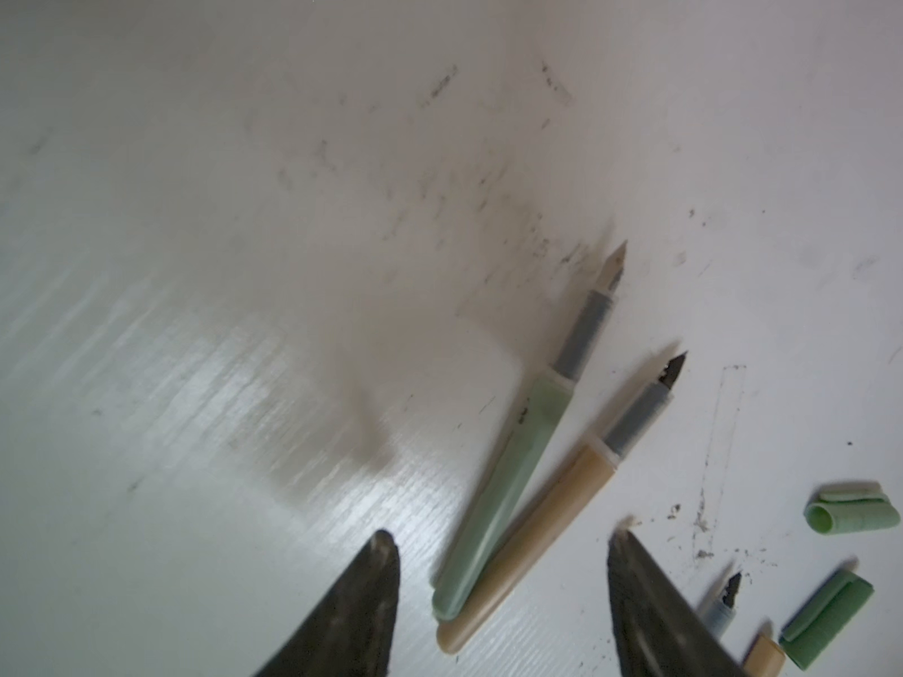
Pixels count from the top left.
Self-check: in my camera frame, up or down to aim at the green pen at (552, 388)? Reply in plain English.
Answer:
Go up to aim at the green pen at (552, 388).
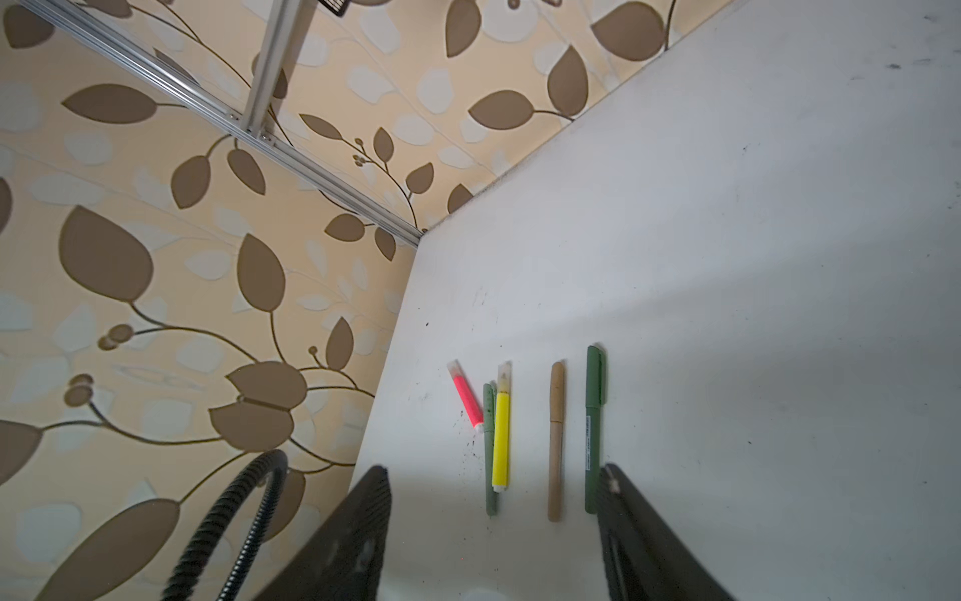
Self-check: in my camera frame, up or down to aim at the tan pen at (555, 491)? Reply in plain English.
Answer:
Go down to aim at the tan pen at (555, 491).
